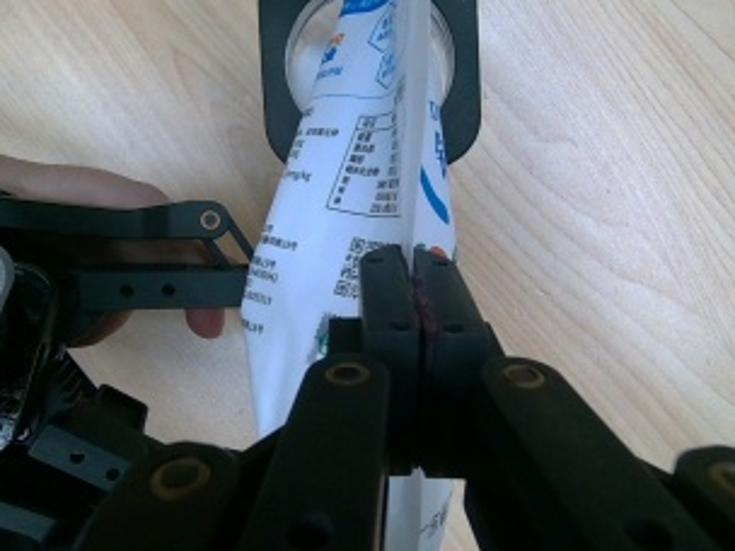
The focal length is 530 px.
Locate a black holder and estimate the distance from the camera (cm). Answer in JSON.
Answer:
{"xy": [276, 93], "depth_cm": 17.8}

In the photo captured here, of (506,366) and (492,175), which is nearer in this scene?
(506,366)

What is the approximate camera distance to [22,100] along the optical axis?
0.257m

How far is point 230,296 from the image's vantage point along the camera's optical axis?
164 mm

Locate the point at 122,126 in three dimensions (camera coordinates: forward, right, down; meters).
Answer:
(0.259, -0.122, -0.074)

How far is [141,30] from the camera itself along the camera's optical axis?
0.833 feet

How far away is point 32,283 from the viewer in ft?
0.450

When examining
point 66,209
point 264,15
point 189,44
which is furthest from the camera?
point 189,44

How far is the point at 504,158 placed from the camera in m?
0.261

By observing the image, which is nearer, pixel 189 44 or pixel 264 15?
pixel 264 15

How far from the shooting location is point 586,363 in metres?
0.272

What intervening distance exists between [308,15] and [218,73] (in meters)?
0.096

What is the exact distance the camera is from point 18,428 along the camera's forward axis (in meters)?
0.122

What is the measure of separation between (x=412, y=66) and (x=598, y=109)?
0.561 feet

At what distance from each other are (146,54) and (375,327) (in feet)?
0.777

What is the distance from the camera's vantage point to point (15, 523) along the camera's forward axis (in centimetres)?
11.6

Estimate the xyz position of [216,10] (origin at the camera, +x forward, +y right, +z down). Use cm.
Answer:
(25.3, -7.4, -12.9)

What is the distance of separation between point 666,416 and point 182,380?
25.2 cm
